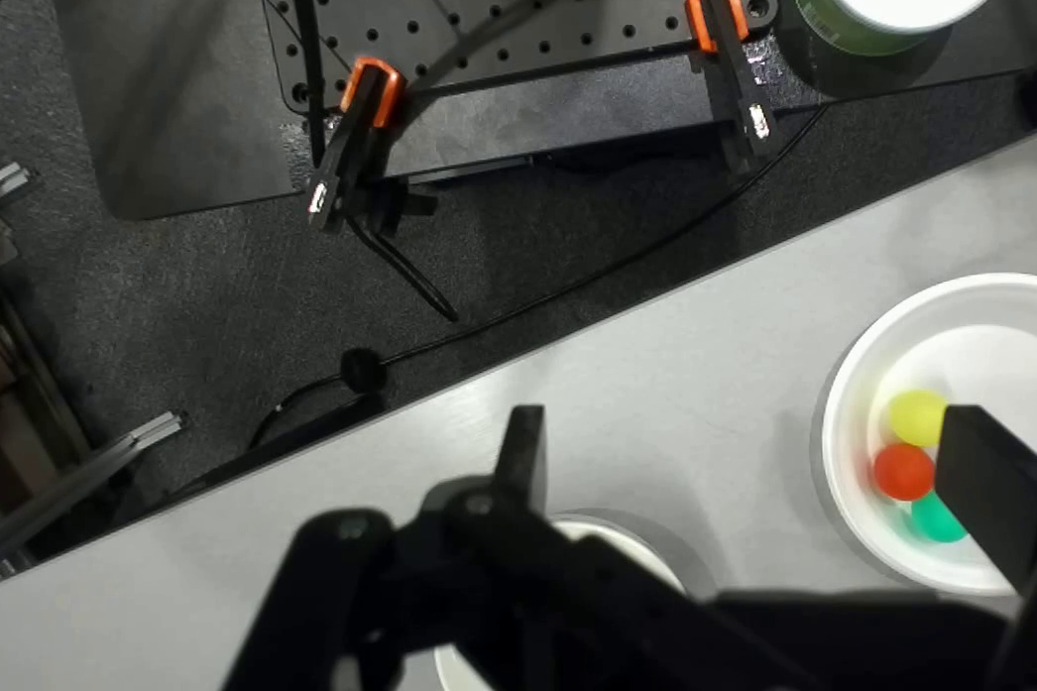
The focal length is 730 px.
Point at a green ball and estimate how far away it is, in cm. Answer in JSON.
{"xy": [932, 520], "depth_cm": 47.9}
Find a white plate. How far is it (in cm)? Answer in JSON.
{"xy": [1006, 340], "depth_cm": 50.2}
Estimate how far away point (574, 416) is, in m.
0.54
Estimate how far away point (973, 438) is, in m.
0.14
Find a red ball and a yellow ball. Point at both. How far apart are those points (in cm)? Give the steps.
Red ball: pixel (900, 464), depth ≈ 48.6 cm
Yellow ball: pixel (918, 406), depth ≈ 48.8 cm
Difference across the image ≈ 4.0 cm
Depth difference = 48.8 - 48.6 = 0.2 cm
Straight-line distance = √(difference across the image² + depth difference²) = √(4.0² + 0.2²) = 4.0 cm
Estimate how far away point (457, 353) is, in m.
1.33
